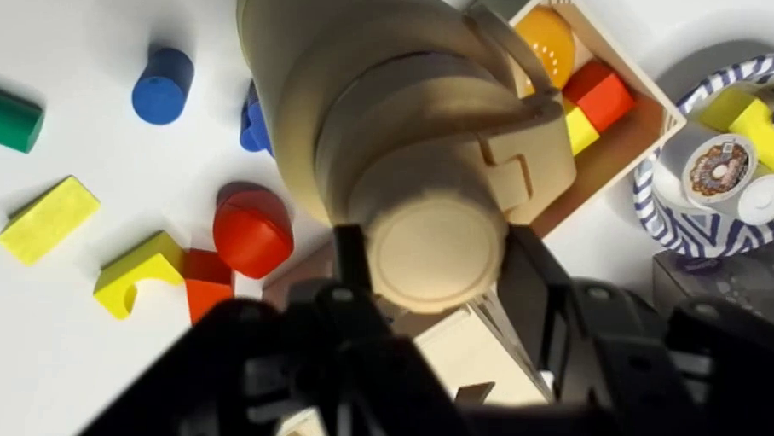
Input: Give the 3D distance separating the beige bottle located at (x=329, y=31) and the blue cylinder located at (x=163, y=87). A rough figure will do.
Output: 16 centimetres
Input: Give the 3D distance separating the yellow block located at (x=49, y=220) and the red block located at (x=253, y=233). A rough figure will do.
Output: 15 centimetres
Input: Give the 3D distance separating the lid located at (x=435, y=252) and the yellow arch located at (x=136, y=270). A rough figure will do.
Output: 33 centimetres
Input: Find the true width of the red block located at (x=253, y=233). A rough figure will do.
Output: 5 centimetres
